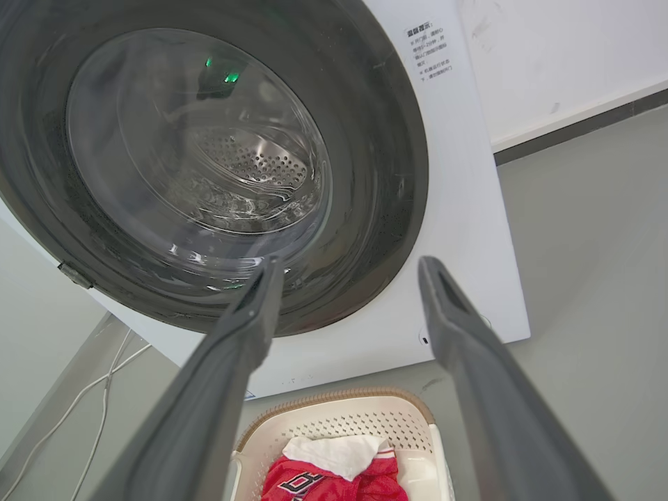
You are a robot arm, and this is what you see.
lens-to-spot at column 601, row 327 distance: 52.8 cm
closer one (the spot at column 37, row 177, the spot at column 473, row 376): the spot at column 473, row 376
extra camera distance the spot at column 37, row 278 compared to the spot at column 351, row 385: 47.2 cm
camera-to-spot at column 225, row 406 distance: 7.1 cm
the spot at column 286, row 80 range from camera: 30.4 cm
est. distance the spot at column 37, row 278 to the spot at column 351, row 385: 113.2 cm
